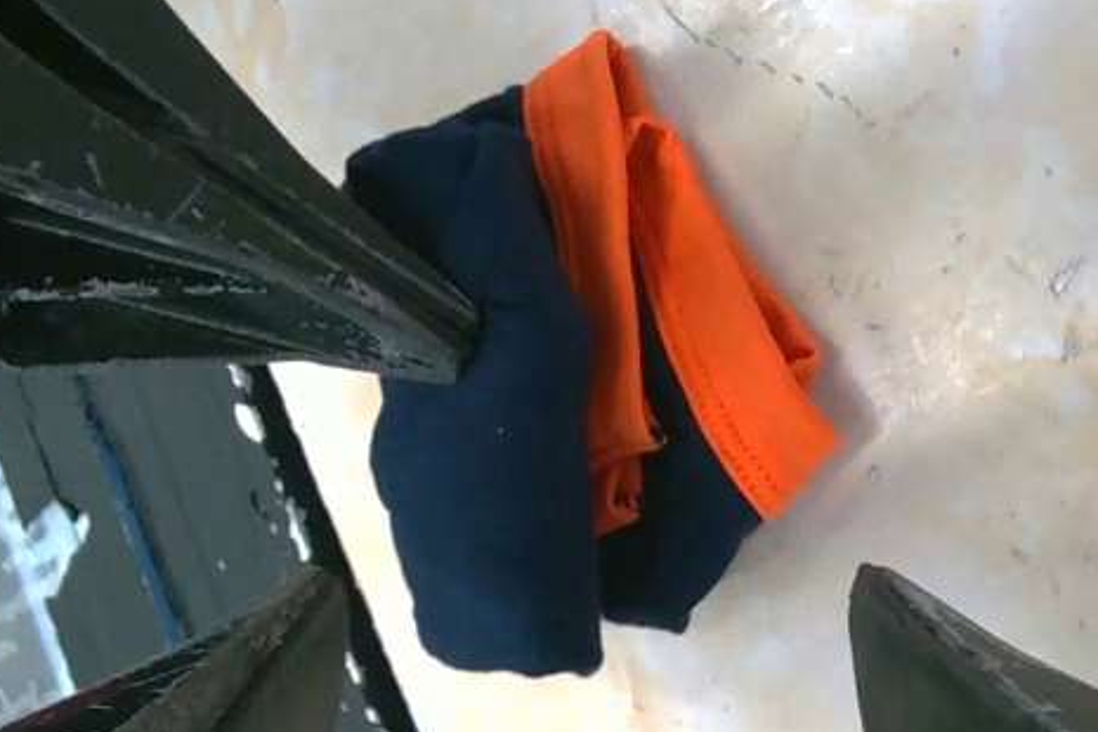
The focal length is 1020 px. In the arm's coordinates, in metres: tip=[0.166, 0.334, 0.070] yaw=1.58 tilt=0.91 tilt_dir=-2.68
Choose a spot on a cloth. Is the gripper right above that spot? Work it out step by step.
Cloth: pixel (586, 468)
Spot straight below the gripper: (717, 549)
Gap right in the picture ≈ -0.019 m
Gap up in the picture ≈ 0.015 m
Picture right, in the arm's axes = (cos(yaw), sin(yaw)) = (cos(1.58), sin(1.58)) = (-0.009, 1.000)
Picture up, in the arm's axes = (-sin(yaw), cos(yaw)) = (-1.000, -0.009)
Move = gap right × picture right + gap up × picture up = -0.019 × (-0.009, 1.000) + 0.015 × (-1.000, -0.009) = (-0.015, -0.019) m
Target = tip + move = (0.166, 0.334) + (-0.015, -0.019) = (0.151, 0.315) m
Length of the move = √((-0.015)² + (-0.019)²) = 0.024 m
Lined up (within 0.02 m)? 0.024 ≥ 0.02, so no
